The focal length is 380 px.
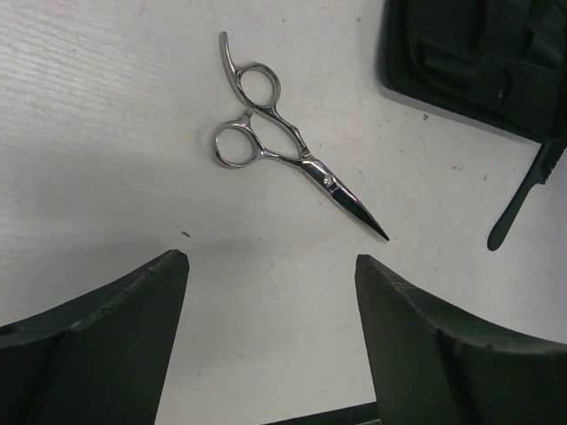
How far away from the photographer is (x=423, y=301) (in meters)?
0.095

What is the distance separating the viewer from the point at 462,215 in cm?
31.6

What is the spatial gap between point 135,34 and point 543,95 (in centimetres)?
32.2

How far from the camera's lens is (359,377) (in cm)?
28.7

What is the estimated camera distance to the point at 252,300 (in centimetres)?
22.6

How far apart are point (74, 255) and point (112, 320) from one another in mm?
103

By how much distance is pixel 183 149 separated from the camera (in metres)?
0.190

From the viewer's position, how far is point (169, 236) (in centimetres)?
19.4

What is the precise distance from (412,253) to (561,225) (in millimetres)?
233

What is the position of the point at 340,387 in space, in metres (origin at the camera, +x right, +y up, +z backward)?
(0.042, -0.128, -0.278)

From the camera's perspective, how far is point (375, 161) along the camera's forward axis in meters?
0.257

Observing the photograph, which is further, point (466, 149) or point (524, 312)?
point (524, 312)

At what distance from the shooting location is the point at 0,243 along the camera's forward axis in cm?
15.8

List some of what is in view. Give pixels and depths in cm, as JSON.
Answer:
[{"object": "silver metal scissors", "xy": [315, 167], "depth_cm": 22.9}]

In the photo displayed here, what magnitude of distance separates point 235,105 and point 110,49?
0.206ft

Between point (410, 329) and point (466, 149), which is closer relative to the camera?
point (410, 329)

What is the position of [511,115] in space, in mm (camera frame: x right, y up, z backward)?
(182, 77, -304)
